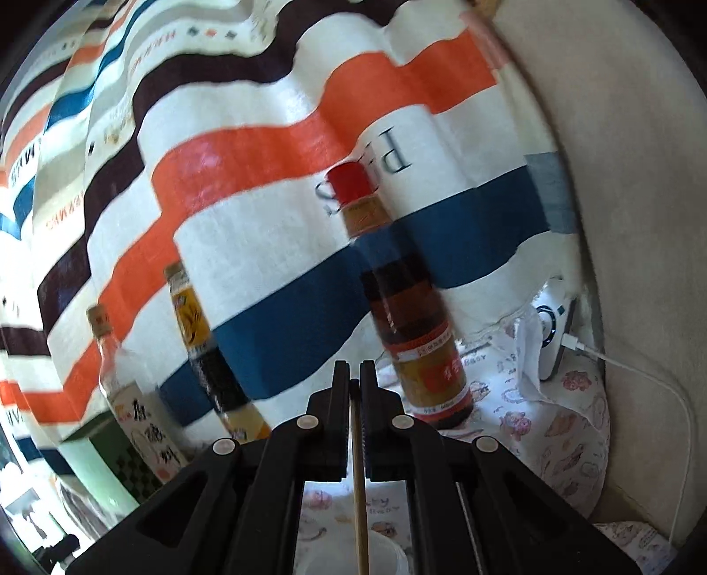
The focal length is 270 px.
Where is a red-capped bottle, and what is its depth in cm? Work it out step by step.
Pixel: (408, 310)
Endpoints: (369, 304), (431, 283)
Apparent size = √((431 - 369)² + (304 - 283)²) = 65 px
Real size ≈ 5.6 cm
Distance from the camera = focal length × real size / apparent size = 270 × 5.6 / 65 = 23.3 cm
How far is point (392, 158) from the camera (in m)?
0.18
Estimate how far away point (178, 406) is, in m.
0.26
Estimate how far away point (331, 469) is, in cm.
6.5
